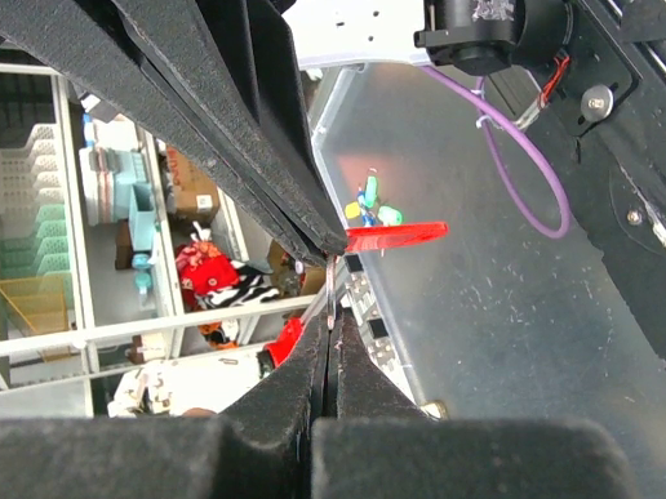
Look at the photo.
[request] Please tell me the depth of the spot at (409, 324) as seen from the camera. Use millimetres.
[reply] ~721 mm.
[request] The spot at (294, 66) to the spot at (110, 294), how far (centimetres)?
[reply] ~234.6 cm.
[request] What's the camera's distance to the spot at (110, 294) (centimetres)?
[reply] ~227.6 cm.
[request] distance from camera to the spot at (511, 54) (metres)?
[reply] ~0.409 m.
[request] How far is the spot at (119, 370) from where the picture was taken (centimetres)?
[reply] ~216.8 cm.
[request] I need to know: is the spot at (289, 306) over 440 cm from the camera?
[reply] No.
